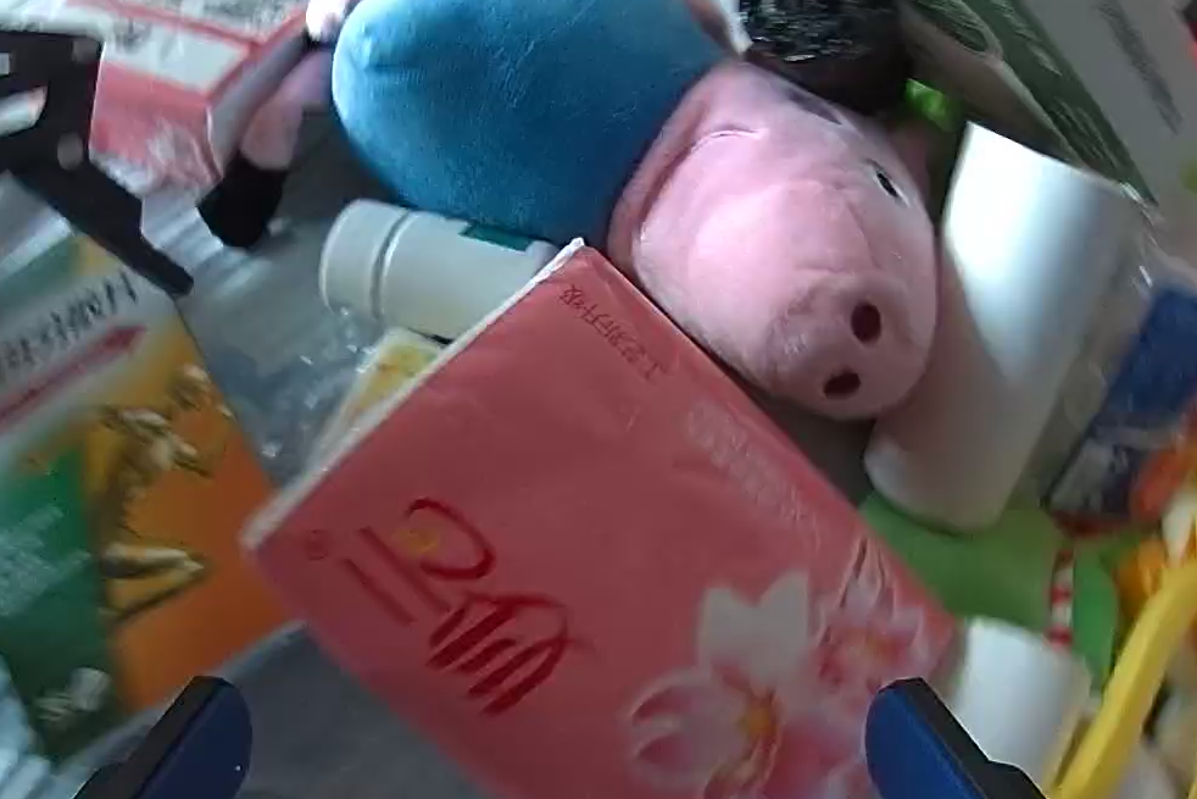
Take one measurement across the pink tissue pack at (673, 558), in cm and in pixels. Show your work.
Actual size ≈ 8.3 cm
Edge pixels: (464, 768), (789, 442)
Size in the image = √((789 − 464)² + (768 − 442)²) = 460 px
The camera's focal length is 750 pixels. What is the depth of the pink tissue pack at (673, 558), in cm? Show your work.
Depth = focal length × actual size ÷ size in the image = 750 × 8.3 ÷ 460 = 13.5 cm
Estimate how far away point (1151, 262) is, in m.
0.135
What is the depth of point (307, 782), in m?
0.161
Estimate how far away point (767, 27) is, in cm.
15.9
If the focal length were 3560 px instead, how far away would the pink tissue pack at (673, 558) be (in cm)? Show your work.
Depth = focal length × actual size ÷ size in the image = 3560 × 8.3 ÷ 460 = 64.2 cm
